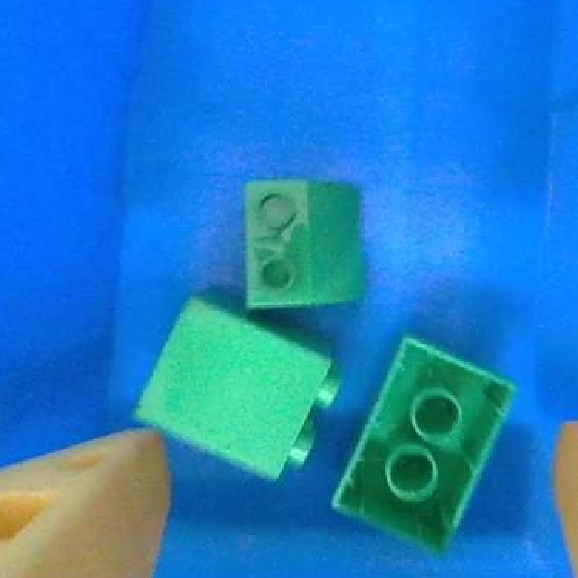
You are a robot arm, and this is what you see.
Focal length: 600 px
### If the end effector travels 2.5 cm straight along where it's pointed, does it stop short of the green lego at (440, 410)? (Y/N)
Y.

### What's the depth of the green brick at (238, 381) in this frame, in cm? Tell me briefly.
Somewhere near 14.7 cm.

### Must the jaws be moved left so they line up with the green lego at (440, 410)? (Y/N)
N.

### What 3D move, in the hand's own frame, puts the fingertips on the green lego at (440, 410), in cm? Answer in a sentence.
Using the gripper's own axes, the move from the fingertips to the green lego at (440, 410) is 2.2 cm to the right, 4.1 cm down and 5.5 cm forward.

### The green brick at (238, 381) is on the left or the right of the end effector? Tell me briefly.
Hmm, left.

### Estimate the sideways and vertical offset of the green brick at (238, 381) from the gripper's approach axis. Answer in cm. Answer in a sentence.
It's 2.9 cm to the left and 2.5 cm down in the gripper's frame.

